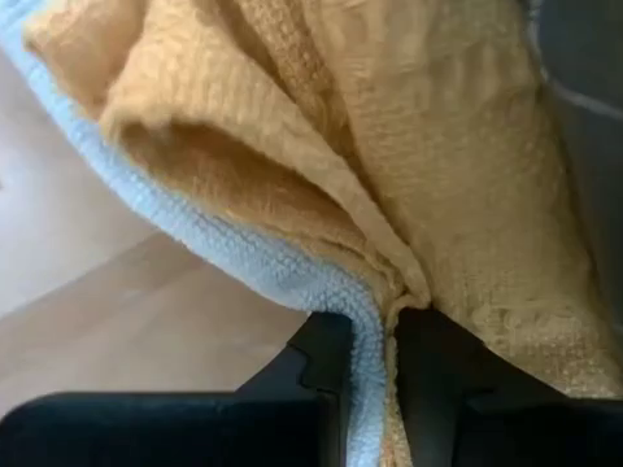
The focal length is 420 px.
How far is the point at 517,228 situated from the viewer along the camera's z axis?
0.088 meters

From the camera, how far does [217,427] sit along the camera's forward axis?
0.035m

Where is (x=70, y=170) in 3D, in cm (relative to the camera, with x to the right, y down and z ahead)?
(-6.7, -1.7, 11.7)

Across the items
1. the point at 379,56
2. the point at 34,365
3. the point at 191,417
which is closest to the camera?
the point at 191,417

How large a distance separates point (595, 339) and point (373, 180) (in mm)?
65

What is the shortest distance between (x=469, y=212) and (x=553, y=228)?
0.064 ft

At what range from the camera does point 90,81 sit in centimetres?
8.5

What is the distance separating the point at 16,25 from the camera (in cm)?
8.8

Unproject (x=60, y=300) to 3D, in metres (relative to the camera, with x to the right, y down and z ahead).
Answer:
(-0.069, 0.018, 0.116)

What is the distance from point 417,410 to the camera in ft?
0.242

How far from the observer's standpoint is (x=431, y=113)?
0.083 meters

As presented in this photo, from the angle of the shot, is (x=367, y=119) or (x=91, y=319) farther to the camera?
(x=91, y=319)

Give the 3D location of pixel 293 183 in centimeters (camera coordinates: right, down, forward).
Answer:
(-0.4, -1.0, 8.7)

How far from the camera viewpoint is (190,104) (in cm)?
7.9

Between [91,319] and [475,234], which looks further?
[91,319]

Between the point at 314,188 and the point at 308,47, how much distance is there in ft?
0.094

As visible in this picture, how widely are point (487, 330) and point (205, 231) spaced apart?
0.065 meters

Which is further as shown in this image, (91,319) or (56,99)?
(91,319)

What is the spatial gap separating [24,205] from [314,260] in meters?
0.082

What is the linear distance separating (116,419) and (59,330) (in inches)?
3.81

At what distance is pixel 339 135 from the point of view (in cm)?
9.0

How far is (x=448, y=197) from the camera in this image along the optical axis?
8.8cm

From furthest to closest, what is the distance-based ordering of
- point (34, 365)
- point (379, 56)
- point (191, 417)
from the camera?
1. point (34, 365)
2. point (379, 56)
3. point (191, 417)
